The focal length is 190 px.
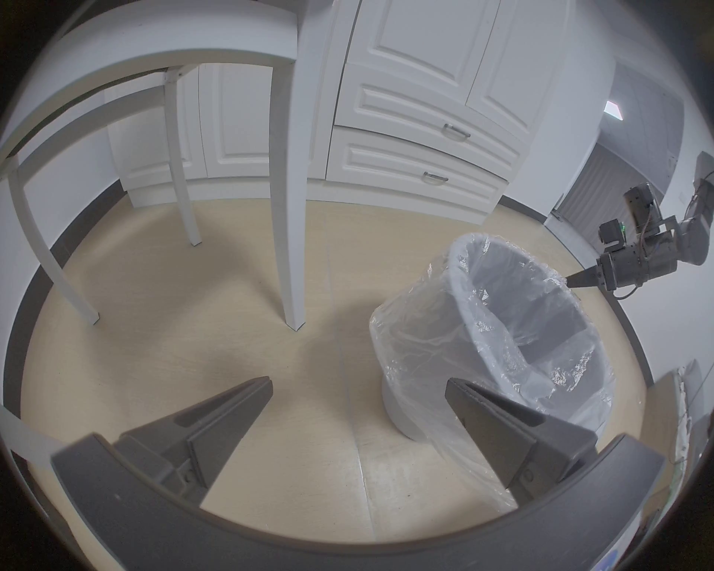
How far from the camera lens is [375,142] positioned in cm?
51.9

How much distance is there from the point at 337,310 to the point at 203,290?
0.287 meters

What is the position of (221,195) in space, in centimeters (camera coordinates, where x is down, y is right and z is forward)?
(-32.2, -47.3, 55.3)

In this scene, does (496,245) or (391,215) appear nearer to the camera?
(496,245)

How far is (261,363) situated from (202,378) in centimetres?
10.2

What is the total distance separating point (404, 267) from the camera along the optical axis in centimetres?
51.0

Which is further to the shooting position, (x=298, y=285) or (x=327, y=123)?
(x=327, y=123)

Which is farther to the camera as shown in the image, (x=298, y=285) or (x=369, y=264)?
(x=369, y=264)

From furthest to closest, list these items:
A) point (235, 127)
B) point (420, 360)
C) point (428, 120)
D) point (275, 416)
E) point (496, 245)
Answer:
point (428, 120) → point (235, 127) → point (275, 416) → point (496, 245) → point (420, 360)

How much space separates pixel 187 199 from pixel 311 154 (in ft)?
1.233

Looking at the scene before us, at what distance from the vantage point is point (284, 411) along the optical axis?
0.796ft

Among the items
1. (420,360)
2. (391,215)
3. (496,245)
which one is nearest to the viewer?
(420,360)

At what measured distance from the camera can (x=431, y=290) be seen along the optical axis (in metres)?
0.137

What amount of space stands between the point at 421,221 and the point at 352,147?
0.380m

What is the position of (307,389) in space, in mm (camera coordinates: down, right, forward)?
(158, -76, 271)

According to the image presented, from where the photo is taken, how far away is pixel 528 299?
20.4 centimetres

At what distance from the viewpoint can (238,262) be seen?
1.323 feet

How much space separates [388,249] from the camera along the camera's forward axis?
0.548 meters

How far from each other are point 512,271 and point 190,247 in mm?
666

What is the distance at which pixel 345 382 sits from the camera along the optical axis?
291 millimetres

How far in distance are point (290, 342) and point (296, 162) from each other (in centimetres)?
27.4

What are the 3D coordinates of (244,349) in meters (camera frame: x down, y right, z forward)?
(0.104, -0.188, 0.287)

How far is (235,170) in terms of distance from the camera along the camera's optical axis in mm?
498
